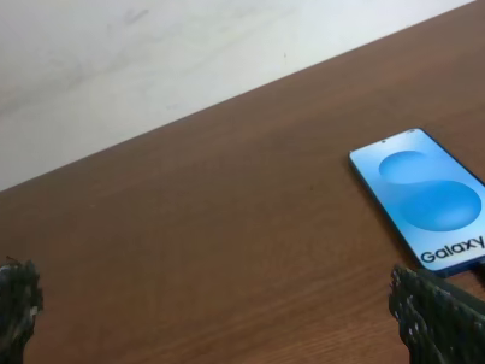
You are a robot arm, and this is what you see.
How far from the tips of my gripper is the phone located at <461, 229> (m)? -> 0.25 m.
